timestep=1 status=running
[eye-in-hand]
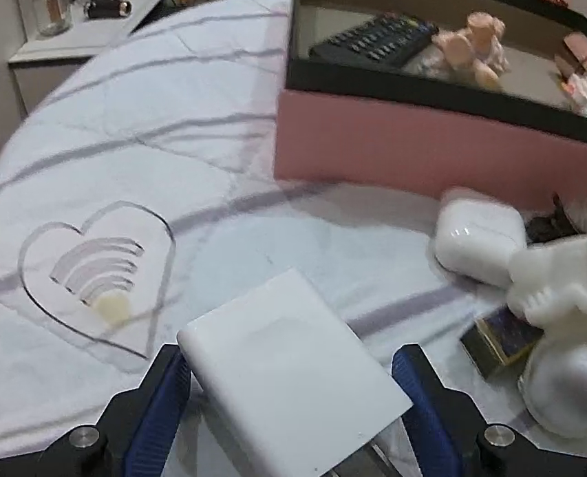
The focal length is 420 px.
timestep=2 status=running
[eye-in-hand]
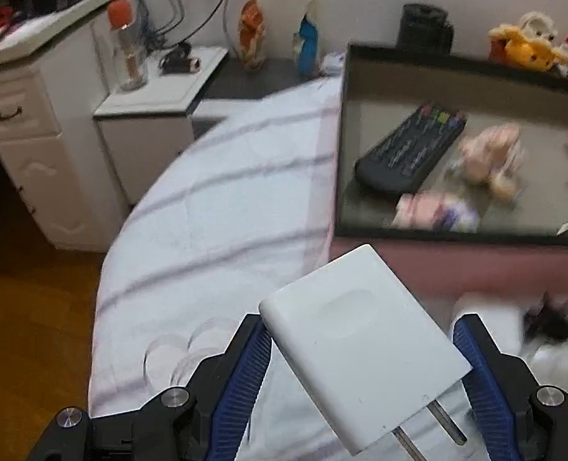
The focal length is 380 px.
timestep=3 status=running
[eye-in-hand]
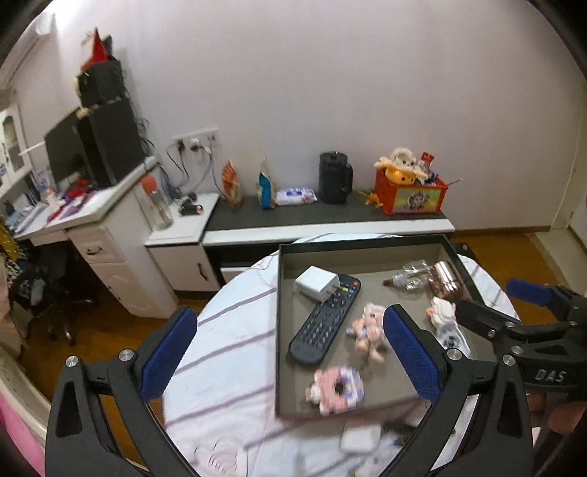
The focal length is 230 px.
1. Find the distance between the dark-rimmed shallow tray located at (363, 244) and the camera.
330mm
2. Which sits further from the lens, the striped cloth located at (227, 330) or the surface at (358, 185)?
the surface at (358, 185)
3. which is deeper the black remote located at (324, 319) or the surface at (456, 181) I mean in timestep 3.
the surface at (456, 181)
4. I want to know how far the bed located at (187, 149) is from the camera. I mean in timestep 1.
189mm
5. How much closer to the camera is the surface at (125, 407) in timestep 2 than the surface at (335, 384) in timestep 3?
28mm
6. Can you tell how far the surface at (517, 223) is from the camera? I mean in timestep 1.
161mm
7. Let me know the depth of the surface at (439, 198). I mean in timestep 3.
903mm
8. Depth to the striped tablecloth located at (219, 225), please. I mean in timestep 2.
254mm
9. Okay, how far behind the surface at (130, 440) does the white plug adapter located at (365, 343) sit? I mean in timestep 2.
24mm
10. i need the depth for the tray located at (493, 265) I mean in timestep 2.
182mm
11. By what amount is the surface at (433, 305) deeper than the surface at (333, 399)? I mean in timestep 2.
114mm
